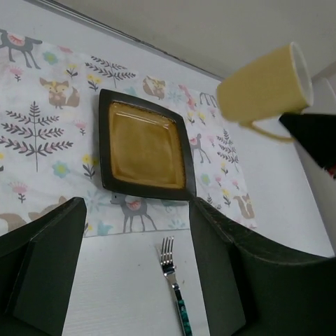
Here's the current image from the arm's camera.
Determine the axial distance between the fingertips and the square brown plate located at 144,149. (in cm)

I'd say 27.4 cm.

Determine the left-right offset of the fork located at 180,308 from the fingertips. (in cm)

Estimate: 6.0 cm to the right.

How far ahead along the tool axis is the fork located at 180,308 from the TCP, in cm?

1.9 cm more.

